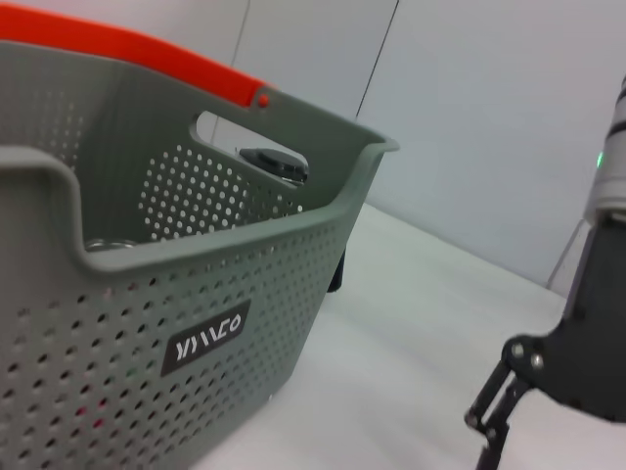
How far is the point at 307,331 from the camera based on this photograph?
15.96 inches

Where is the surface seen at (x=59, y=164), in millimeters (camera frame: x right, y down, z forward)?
(-63, -19, 154)

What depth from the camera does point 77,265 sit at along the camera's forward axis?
181 millimetres

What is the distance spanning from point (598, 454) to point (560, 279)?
1.391 feet

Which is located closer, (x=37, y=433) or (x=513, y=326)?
(x=37, y=433)

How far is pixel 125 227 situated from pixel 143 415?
280 millimetres

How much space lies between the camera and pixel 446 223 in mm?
937

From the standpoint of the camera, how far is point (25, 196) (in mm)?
157

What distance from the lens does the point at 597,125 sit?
812mm

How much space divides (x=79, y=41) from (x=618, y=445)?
540 millimetres

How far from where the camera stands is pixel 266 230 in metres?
0.262

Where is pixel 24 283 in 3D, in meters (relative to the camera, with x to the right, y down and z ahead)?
(-0.081, 0.013, 0.173)

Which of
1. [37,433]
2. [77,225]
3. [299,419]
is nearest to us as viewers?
[77,225]

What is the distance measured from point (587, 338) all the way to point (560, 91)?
620mm

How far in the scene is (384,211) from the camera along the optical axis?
3.215 feet

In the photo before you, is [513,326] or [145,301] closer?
[145,301]

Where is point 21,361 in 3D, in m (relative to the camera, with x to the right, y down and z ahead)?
(-0.089, 0.038, 0.187)

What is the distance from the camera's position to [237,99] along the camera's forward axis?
18.04 inches

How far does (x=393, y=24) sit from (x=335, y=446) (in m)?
0.708

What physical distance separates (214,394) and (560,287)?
707 millimetres

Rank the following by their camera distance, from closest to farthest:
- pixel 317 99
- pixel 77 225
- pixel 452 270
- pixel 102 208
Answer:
1. pixel 77 225
2. pixel 102 208
3. pixel 452 270
4. pixel 317 99

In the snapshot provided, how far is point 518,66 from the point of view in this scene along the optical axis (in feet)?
2.769
